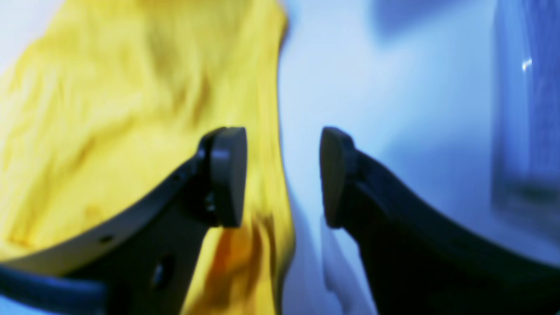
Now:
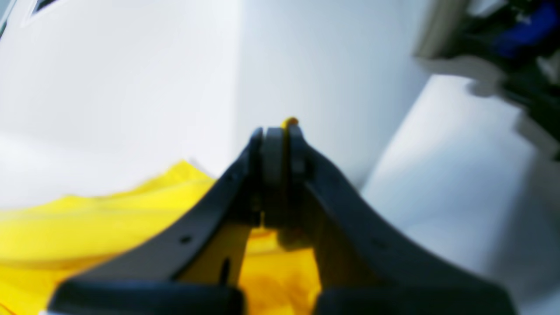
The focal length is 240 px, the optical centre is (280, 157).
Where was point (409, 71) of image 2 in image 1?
out of view
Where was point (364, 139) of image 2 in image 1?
out of view
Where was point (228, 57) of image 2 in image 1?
out of view
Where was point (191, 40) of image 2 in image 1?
out of view
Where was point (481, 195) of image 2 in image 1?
out of view
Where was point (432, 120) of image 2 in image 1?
out of view
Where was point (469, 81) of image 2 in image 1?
out of view
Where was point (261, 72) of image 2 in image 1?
out of view
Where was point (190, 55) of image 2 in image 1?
out of view
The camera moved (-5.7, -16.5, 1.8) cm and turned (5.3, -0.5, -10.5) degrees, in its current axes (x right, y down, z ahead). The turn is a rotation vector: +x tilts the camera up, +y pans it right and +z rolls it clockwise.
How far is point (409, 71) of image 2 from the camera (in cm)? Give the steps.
Match in image 1: out of view, so can't triangulate
Depth ≈ 20.6 cm
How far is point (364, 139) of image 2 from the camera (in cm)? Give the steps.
Match in image 1: out of view, so can't triangulate
Depth ≈ 21.0 cm
